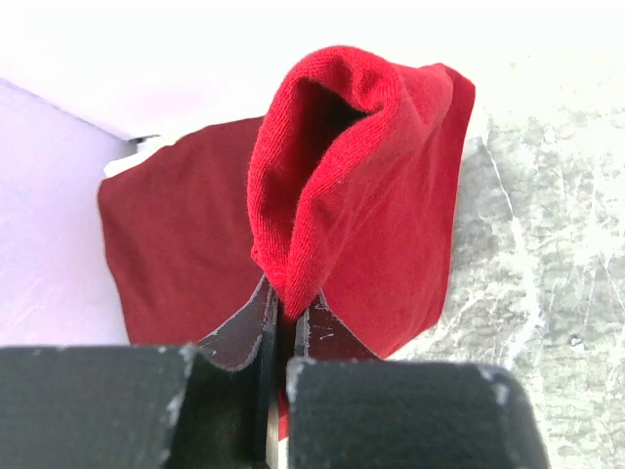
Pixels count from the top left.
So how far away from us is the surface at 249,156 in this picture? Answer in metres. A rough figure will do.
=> Around 0.36 m.
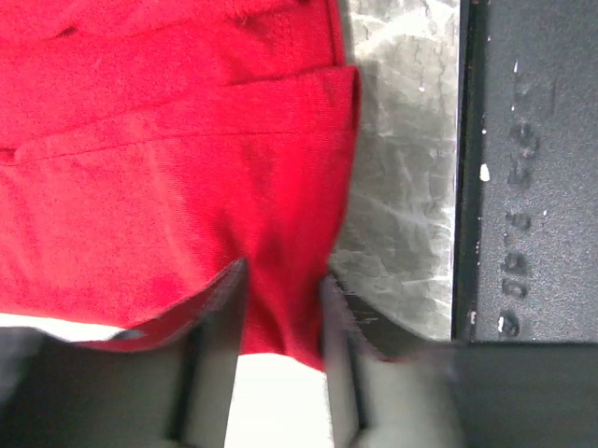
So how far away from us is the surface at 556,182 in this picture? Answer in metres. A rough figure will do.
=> Around 0.11 m.
